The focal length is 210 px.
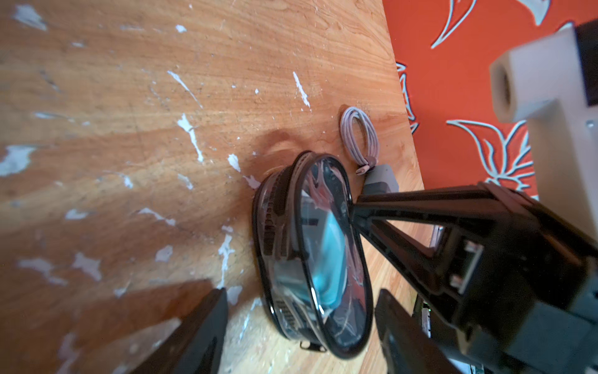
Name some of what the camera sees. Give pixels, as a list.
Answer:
- black-rimmed clear oval case [310,259]

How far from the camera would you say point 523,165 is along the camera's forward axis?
437mm

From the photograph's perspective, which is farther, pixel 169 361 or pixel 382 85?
pixel 382 85

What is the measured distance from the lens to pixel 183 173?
0.094 metres

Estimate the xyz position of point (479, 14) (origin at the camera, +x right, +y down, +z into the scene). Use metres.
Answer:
(0.355, -0.313, 0.420)

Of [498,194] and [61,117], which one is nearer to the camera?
[61,117]

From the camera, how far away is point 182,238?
0.090 m

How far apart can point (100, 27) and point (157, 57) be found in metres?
0.018

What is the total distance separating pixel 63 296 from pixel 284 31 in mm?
186

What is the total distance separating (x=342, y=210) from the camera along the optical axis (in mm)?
132

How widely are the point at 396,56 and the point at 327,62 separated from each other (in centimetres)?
40.8

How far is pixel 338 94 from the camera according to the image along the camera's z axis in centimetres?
22.5

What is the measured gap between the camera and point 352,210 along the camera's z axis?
0.147 m

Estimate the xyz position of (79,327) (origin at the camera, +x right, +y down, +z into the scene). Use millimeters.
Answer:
(-69, 42, 65)

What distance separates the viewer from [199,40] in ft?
0.360

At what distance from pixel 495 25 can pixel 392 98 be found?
25.7 centimetres

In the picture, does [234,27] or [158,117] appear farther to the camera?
[234,27]

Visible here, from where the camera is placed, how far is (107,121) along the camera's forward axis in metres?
0.077
